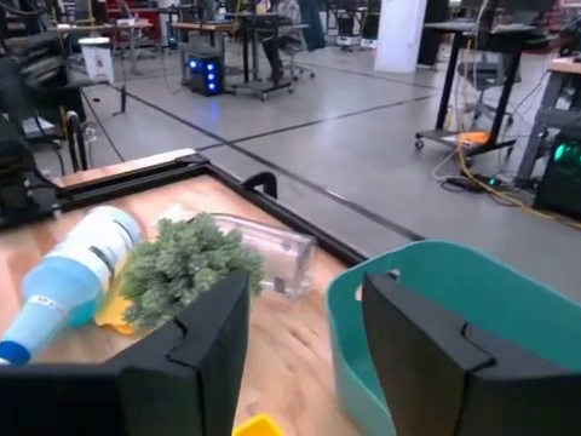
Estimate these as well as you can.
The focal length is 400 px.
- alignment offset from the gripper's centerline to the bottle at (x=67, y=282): 0.238 m left, then 0.165 m down
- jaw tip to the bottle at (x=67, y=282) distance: 0.410 m
